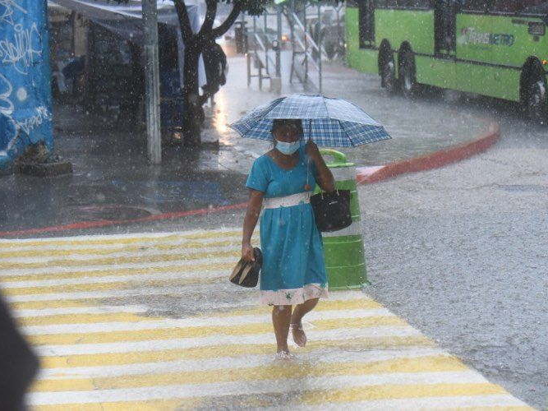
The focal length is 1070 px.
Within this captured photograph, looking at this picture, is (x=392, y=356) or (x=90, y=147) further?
(x=90, y=147)

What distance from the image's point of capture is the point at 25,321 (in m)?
7.04

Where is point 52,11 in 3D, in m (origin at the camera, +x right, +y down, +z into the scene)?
(-5.69, -4.97, 27.38)

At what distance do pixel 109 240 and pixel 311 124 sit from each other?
3.85 metres

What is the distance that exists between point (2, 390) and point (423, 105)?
23.7 meters

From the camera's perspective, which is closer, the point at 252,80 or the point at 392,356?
the point at 392,356

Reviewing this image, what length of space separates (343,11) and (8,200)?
40.3 metres

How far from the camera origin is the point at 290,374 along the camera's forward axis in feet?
19.0

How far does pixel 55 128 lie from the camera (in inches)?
799

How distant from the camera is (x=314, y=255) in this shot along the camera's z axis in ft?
19.3

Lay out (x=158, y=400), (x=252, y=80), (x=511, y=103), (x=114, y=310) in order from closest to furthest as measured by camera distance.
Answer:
(x=158, y=400) < (x=114, y=310) < (x=511, y=103) < (x=252, y=80)

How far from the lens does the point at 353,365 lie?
232 inches

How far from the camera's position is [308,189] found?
5851 mm

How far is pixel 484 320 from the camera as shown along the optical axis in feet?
22.4

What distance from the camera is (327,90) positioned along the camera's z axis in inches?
1159

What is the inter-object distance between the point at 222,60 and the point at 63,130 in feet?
11.2

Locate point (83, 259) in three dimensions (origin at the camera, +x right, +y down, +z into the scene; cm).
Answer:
(-163, 46, 910)

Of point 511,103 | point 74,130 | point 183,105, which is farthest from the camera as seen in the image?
point 511,103

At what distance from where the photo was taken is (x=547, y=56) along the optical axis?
61.9ft

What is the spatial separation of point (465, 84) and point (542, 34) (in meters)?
3.99

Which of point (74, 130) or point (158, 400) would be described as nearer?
point (158, 400)

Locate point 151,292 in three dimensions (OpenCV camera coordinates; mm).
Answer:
(-908, 643, 7914)

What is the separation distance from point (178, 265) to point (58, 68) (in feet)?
68.8
